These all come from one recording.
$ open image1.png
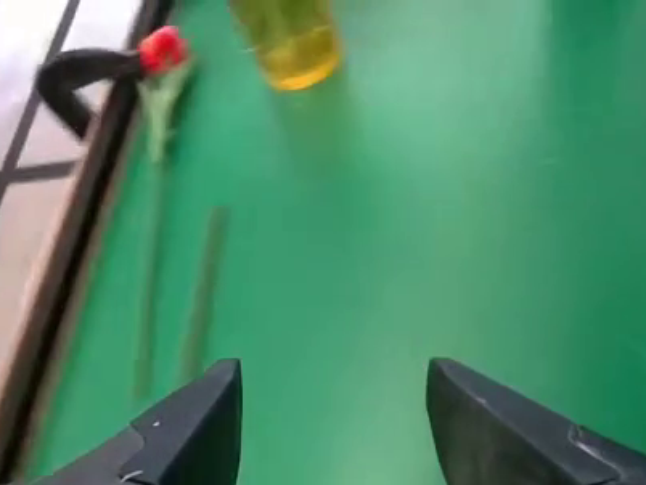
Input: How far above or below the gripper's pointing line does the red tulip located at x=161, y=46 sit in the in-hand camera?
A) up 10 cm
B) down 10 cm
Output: A) up 10 cm
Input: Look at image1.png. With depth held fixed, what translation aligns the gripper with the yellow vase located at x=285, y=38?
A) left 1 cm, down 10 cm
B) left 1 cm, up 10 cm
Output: B) left 1 cm, up 10 cm
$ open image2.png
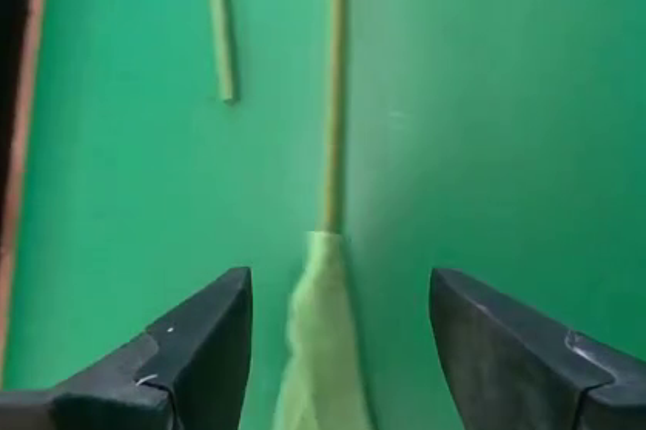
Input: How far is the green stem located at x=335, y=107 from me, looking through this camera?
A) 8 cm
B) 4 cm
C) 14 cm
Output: C) 14 cm
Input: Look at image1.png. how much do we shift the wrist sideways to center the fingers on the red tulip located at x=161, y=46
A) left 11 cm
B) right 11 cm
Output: A) left 11 cm
